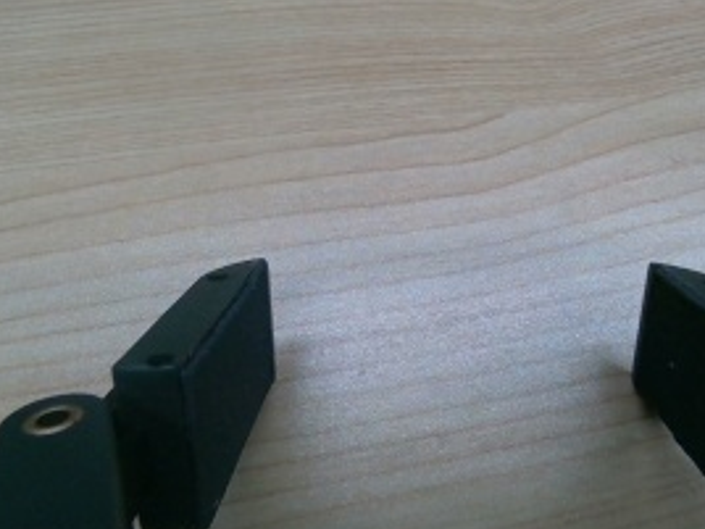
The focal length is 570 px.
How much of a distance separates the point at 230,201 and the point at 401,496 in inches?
2.83

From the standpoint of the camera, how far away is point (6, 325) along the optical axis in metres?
0.118

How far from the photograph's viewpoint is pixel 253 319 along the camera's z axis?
0.281ft

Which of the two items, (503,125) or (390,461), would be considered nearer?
(390,461)

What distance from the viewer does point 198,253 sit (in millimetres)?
123

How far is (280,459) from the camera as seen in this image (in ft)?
0.335

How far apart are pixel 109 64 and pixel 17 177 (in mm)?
38

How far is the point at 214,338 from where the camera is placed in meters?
0.073

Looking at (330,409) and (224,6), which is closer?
(330,409)

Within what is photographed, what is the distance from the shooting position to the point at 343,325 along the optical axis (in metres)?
0.114

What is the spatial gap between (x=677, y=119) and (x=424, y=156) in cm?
6.4

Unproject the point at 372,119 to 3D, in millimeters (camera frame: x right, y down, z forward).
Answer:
(5, -35, 139)

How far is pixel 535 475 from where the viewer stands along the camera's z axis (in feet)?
0.321

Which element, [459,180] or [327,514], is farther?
[459,180]

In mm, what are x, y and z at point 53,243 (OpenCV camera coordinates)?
(-63, -4, 127)

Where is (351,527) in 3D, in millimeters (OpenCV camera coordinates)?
(0, 44, 96)

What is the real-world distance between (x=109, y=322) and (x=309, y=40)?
0.088 m

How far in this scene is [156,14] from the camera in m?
0.161

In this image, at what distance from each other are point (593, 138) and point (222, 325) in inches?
4.01

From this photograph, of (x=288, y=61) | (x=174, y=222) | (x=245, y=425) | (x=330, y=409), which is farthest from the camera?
(x=288, y=61)

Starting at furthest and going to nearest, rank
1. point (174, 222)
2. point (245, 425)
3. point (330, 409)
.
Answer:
1. point (174, 222)
2. point (330, 409)
3. point (245, 425)

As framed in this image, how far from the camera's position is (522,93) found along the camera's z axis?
0.461 ft

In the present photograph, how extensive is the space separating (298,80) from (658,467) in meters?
0.118
